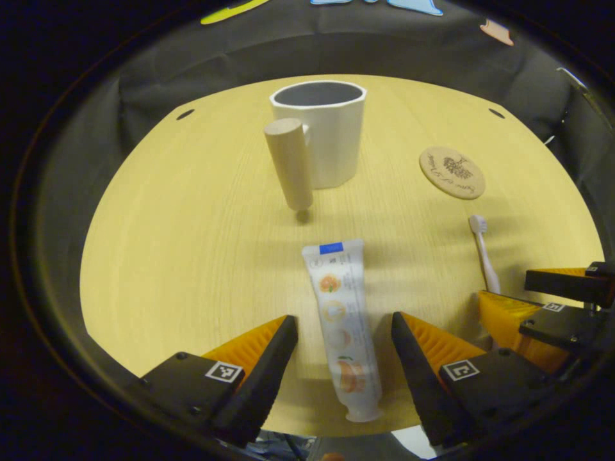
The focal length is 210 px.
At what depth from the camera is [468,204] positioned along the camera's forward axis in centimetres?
17.2

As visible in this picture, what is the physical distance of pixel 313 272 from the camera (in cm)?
15.9

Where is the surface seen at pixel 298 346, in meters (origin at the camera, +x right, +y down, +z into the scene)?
(-0.012, 0.106, 0.139)

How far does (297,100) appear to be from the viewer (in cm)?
17.1

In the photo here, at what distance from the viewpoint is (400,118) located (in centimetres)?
26.2

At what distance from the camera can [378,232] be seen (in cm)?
17.5

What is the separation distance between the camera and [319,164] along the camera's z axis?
175mm

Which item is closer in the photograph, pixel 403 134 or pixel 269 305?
pixel 269 305

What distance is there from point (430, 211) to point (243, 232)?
188 mm

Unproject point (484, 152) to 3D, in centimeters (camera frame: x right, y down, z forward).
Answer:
(27.5, -15.0, 20.9)

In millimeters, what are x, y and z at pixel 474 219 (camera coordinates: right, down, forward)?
(168, -13, 155)

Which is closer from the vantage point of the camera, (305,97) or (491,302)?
(491,302)

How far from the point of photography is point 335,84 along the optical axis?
154mm

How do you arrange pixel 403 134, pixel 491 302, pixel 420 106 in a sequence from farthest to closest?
pixel 420 106 → pixel 403 134 → pixel 491 302

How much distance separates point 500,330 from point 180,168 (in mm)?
442

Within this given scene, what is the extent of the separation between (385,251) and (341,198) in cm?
7.4

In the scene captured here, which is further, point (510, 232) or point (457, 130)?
point (457, 130)

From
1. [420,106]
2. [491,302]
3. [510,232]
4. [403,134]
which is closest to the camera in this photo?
[491,302]

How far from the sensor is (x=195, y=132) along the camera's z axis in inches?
13.12

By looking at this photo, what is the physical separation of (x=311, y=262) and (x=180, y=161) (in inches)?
12.18

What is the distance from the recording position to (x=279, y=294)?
0.162m

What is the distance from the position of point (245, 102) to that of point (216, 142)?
0.615ft

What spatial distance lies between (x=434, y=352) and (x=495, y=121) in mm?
575
